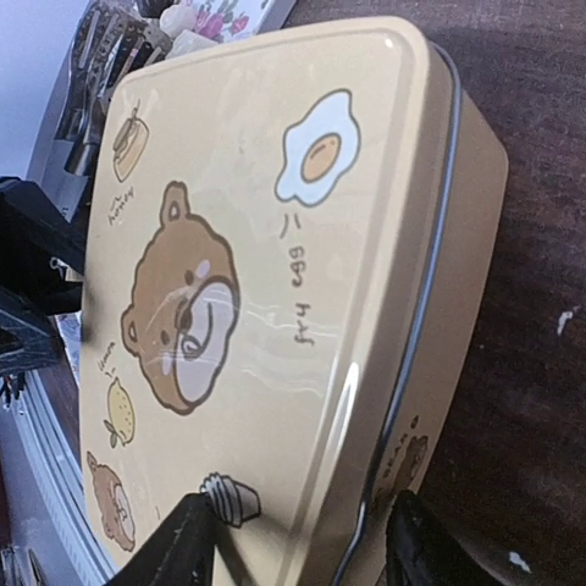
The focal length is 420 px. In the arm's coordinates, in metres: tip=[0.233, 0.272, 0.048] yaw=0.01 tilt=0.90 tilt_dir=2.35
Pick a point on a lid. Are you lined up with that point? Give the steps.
Lid: pixel (264, 210)
Going straight down, the gripper lands at: (299, 512)
Offset right in the image ~ 0.013 m (measured in the arm's xy plane; from this camera angle, the point appears left of the landing spot)
Offset up in the image ~ 0.067 m
Image right, in the arm's axes = (cos(yaw), sin(yaw)) = (cos(0.01), sin(0.01)) = (1.000, 0.010)
Image up, in the arm's axes = (-sin(yaw), cos(yaw)) = (-0.010, 1.000)
Move = offset right * image right + offset up * image up = 0.013 * (1.000, 0.010) + 0.067 * (-0.010, 1.000) = (0.012, 0.067) m
Goal = tip + move = (0.233, 0.272) + (0.012, 0.067) = (0.245, 0.339) m
Distance to move = sqrt(0.012**2 + 0.067**2) = 0.068 m
Lined up (within 0.02 m)? 0.068 >= 0.02, so no
